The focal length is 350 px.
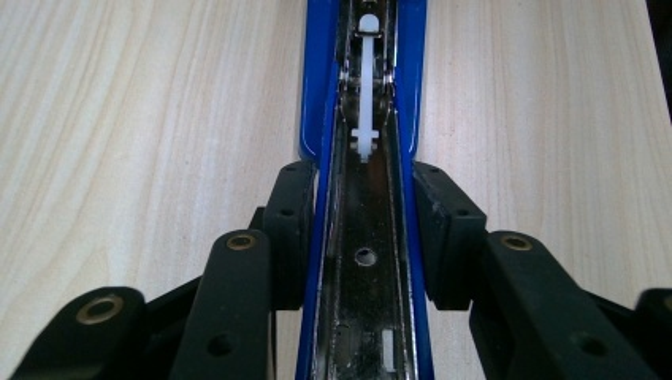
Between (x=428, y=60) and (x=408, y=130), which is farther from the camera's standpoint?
(x=428, y=60)

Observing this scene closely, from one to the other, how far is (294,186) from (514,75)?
13.3cm

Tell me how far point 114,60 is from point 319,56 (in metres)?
0.098

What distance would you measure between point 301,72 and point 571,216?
0.436 feet

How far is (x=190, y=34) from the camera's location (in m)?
0.167

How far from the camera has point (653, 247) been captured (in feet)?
0.453

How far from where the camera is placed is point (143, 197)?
0.469 ft

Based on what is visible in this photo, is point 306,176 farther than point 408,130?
No

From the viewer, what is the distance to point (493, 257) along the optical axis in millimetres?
65

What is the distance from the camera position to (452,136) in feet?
0.498

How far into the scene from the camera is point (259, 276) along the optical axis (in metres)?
0.060

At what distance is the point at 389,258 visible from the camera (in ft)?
0.263

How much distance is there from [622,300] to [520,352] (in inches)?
4.56

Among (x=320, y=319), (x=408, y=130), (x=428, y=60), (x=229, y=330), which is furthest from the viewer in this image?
(x=428, y=60)

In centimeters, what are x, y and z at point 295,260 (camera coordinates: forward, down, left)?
(7.4, 1.5, 0.9)

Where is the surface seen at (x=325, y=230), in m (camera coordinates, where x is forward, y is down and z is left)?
(0.084, 0.010, 0.003)

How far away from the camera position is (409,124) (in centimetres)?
14.2

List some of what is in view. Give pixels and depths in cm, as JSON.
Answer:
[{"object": "white pusher", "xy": [366, 87], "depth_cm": 10.6}]
